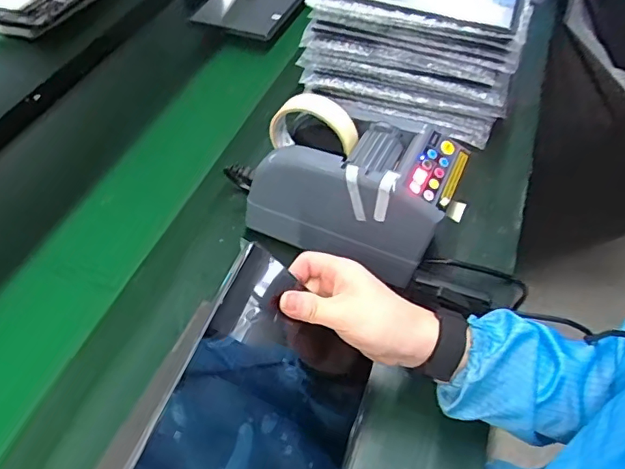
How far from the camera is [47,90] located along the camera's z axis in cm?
80.9

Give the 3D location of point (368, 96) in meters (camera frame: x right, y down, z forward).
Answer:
(0.079, -0.194, 0.733)

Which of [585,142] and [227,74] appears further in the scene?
[585,142]

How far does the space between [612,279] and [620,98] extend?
22.71 inches

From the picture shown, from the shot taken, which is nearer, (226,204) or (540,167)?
(226,204)

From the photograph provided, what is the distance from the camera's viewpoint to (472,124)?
0.706 metres

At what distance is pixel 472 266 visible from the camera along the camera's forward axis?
57.0 cm

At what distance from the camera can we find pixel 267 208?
0.561 m

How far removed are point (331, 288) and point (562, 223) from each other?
3.127ft

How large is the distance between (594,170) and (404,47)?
0.658 m

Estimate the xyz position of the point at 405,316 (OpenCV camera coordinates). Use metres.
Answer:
(0.076, 0.067, 0.423)

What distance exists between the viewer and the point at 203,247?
0.609 m

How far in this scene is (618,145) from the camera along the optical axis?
110.3 centimetres

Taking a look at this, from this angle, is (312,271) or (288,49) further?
(288,49)

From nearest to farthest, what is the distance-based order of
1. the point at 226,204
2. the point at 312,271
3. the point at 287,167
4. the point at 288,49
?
the point at 312,271 < the point at 287,167 < the point at 226,204 < the point at 288,49

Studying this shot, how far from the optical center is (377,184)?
1.571 feet

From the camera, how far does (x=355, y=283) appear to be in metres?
0.432

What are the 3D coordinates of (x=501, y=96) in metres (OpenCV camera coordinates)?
(0.248, -0.180, 0.683)

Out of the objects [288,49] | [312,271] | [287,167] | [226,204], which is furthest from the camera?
[288,49]

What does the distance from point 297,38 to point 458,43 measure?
8.43 inches

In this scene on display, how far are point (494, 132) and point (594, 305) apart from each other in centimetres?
101.2

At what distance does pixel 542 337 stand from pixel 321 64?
47.2 centimetres

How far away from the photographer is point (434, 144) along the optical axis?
521mm
